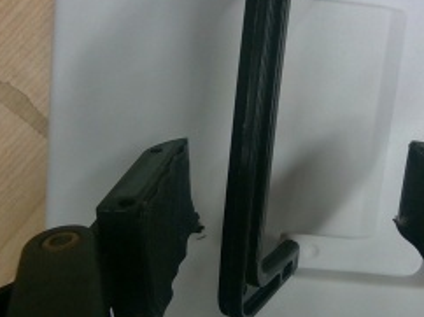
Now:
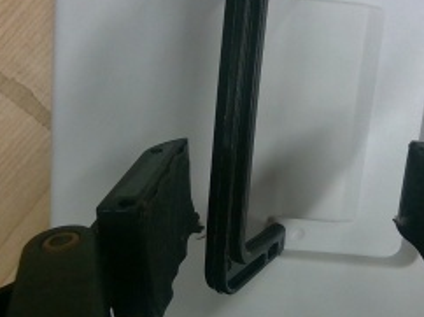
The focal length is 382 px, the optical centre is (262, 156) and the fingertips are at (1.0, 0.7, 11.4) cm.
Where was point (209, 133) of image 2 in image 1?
[224, 144]
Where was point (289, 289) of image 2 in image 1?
[303, 311]
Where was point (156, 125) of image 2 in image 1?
[161, 131]
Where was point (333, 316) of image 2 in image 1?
out of view
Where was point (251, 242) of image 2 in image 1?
[266, 262]
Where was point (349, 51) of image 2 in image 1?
[369, 56]
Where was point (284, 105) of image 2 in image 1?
[301, 112]
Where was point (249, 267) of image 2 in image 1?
[264, 289]
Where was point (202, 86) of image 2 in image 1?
[212, 92]
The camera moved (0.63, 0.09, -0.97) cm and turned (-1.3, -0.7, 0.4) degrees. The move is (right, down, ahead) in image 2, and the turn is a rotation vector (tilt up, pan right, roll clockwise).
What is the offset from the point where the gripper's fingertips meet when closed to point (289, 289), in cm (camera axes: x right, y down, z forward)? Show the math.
Match in image 1: (303, 311)
Lens distortion: small
With the camera's turn undone = (303, 311) rotated by (1.3, 0.7, -0.4) degrees = (308, 301)
Parallax in x = 308 - 289 = 19 px
Pixels from centre = 308 - 262 = 46 px
Depth = (focal length * move right - pixels from centre * move ahead) / parallax = (382 * 0.63 - 46 * (-0.97)) / 19 = (240.66 - (-44.62)) / 19 = 285.28 / 19 = 15.0 cm
Right of the camera = (x - centre x) * depth / focal length = (289 - 262) * 15.0 / 382 = 1.1 cm
Down from the camera = (y - centre y) * depth / focal length = (289 - 156) * 15.0 / 382 = 5.2 cm
From the fingertips = (right, down, depth) - fingertips = (1.1, 5.2, 15.0) - (1.0, 0.7, 11.4) = (0.1, 4.5, 3.6) cm
Between the fingers? no
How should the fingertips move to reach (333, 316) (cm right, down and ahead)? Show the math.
Match in image 1: out of view, so can't triangulate
Estimated depth: about 15.5 cm
Right of the camera = (x - centre x) * depth / focal length = (333 - 262) * 15.5 / 382 = 2.9 cm
Down from the camera = (y - centre y) * depth / focal length = (316 - 156) * 15.5 / 382 = 6.5 cm
From the fingertips = (right, down, depth) - fingertips = (2.9, 6.5, 15.5) - (1.0, 0.7, 11.4) = (1.9, 5.8, 4.1) cm
Between the fingers? no
